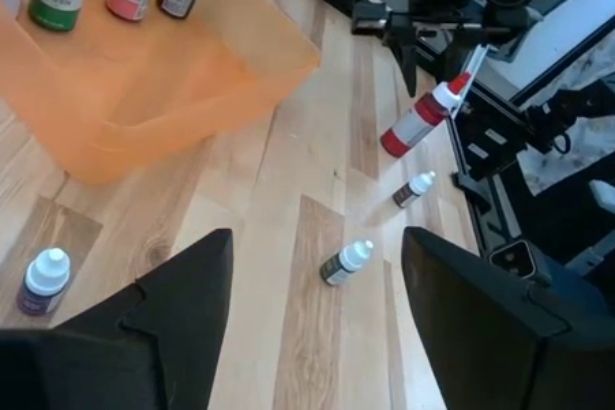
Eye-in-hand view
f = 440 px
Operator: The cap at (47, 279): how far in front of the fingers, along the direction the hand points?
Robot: 7.4 cm
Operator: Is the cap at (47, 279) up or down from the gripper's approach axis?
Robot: down
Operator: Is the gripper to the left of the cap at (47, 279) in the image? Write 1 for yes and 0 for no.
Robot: 0
